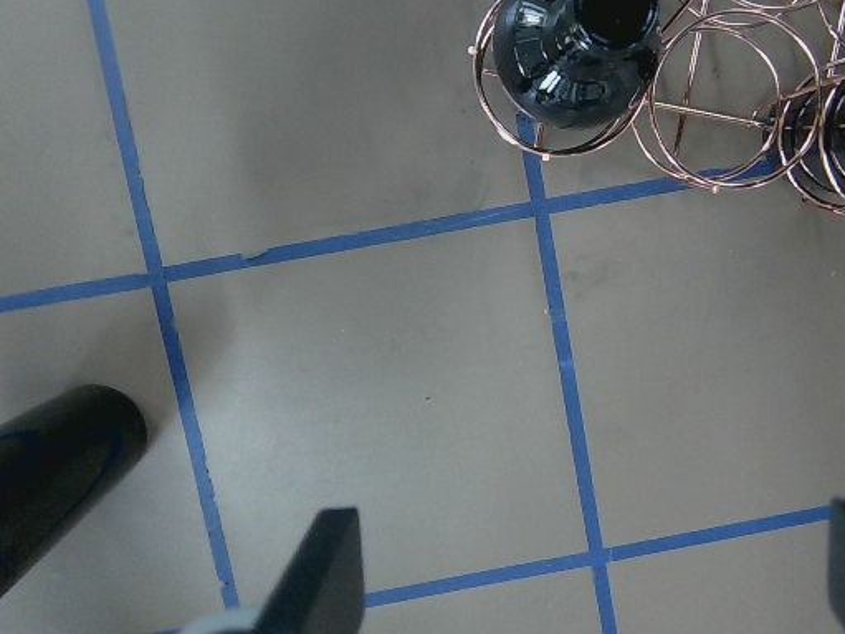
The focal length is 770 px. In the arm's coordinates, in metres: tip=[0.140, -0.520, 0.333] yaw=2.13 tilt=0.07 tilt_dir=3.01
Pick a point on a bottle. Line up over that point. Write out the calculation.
Bottle: pixel (574, 38)
Spot straight below the gripper: (528, 299)
Gap right in the picture ~ 0.007 m
Gap up in the picture ~ 0.113 m
Picture right, in the arm's axes = (cos(yaw), sin(yaw)) = (cos(2.13), sin(2.13)) = (-0.531, 0.848)
Picture up, in the arm's axes = (-sin(yaw), cos(yaw)) = (-0.848, -0.531)
Move = gap right * picture right + gap up * picture up = 0.007 * (-0.531, 0.848) + 0.113 * (-0.848, -0.531) = (-0.100, -0.054) m
New position = tip + move = (0.140, -0.520) + (-0.100, -0.054) = (0.040, -0.574) m
Distance to move = sqrt((-0.100)**2 + (-0.054)**2) = 0.114 m
Already lined up (within 0.02 m)? 0.114 >= 0.02, so no
